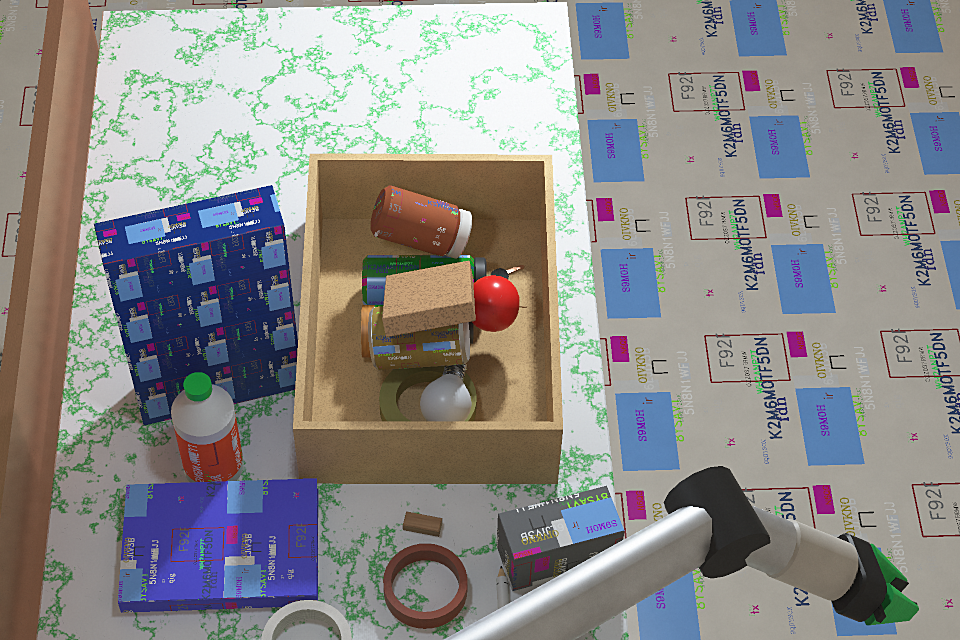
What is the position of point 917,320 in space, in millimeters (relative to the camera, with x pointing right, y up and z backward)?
(794, -1, -3318)

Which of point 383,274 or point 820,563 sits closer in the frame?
point 820,563

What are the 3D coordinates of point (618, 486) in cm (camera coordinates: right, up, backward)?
(23.6, -28.3, -310.8)

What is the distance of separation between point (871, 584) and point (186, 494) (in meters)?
0.808

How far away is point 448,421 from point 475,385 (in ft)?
0.369

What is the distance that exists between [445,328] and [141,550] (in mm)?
422

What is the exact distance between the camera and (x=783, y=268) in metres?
3.382

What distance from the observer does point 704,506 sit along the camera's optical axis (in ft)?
5.341

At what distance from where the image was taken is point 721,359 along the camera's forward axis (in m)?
3.262

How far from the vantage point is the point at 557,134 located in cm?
243.9

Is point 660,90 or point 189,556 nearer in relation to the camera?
point 189,556

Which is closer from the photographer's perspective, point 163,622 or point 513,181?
point 163,622

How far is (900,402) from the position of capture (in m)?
3.215

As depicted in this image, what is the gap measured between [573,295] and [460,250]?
0.171 meters

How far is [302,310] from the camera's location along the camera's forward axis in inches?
83.42

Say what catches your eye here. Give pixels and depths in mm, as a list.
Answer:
- jar (420, 222): 2180 mm

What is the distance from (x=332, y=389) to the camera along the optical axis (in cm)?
219.6

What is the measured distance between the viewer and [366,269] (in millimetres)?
2219
